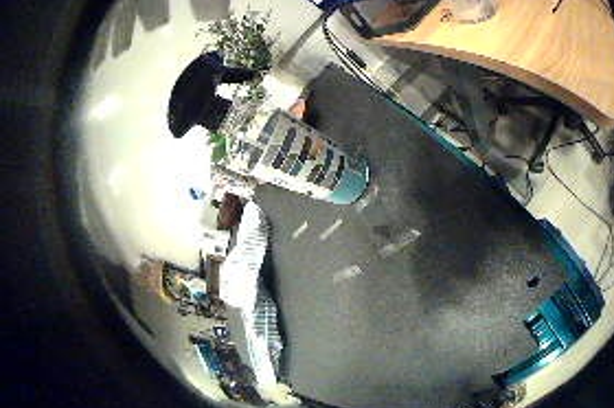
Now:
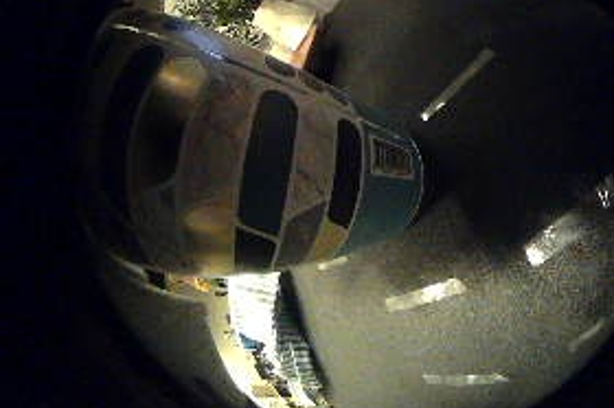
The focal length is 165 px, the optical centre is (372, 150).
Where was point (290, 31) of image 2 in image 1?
[286, 95]
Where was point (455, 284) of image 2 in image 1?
[340, 219]
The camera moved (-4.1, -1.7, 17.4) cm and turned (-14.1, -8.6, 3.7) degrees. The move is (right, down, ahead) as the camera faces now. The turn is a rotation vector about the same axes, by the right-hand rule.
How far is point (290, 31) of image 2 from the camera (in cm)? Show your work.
Match in image 1: (286, 95)
Lens distortion: too large to triangulate
Depth ≈ 28.6 cm
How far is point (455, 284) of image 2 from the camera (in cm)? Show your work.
Match in image 1: (340, 219)
Lens distortion: too large to triangulate
Depth ≈ 5.2 cm
